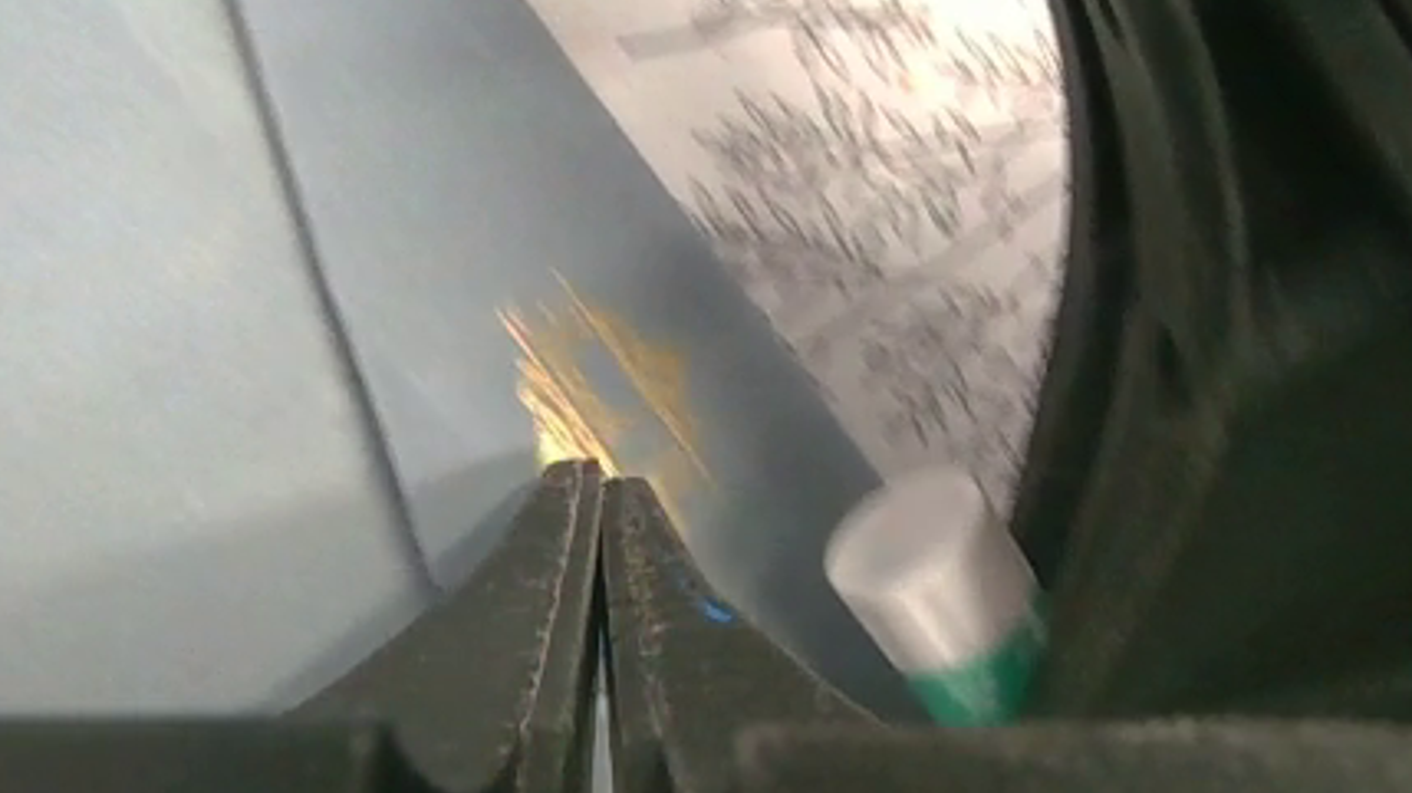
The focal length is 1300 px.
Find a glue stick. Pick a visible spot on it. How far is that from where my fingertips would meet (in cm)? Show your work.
Where the fingertips would meet: at (600, 500), depth ≈ 14.9 cm
Glue stick: at (926, 564), depth ≈ 13.8 cm
Forward = object depth - fingertip depth = 13.8 - 14.9 = -1.1 cm
Right of the fingertips ≈ 3.5 cm
Down from the fingertips ≈ 0.5 cm
Straight-line distance = sqrt(forward^2 + right^2 + down^2) = sqrt((-1.1)^2 + 3.5^2 + 0.5^2) = 3.7 cm
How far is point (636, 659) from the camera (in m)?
0.089
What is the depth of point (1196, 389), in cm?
10.6
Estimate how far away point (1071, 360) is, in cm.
14.4
